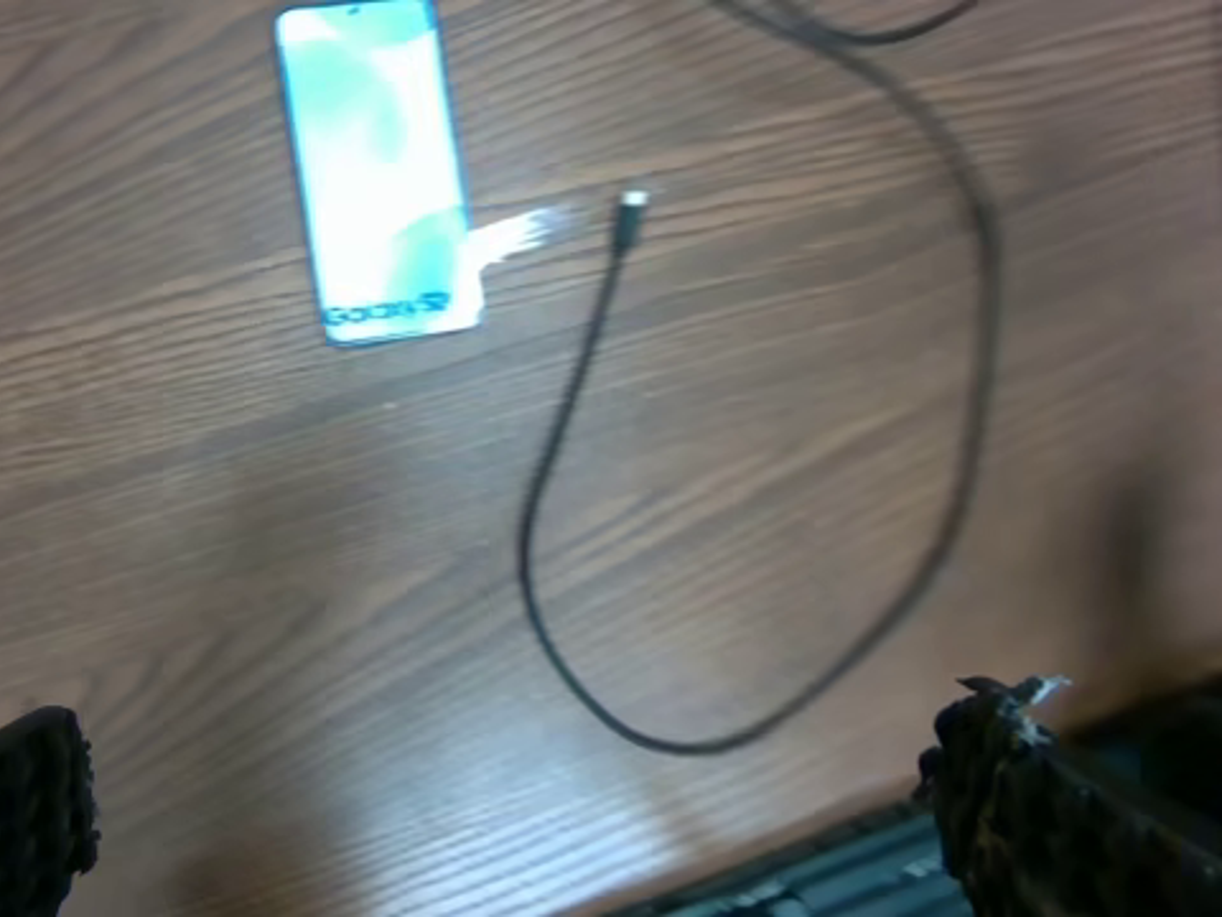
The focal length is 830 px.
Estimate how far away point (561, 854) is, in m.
0.427
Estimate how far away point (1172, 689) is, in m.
0.470
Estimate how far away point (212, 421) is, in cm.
39.3
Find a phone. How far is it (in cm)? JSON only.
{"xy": [362, 49], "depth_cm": 38.6}
